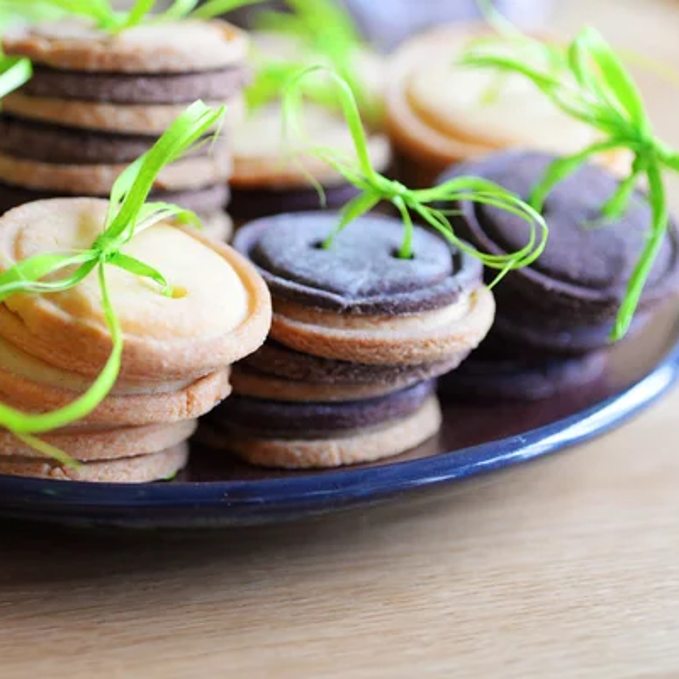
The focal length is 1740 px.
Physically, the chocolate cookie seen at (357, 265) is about 2 in in length.
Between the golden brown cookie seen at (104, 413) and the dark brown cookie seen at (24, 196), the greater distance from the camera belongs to the dark brown cookie.
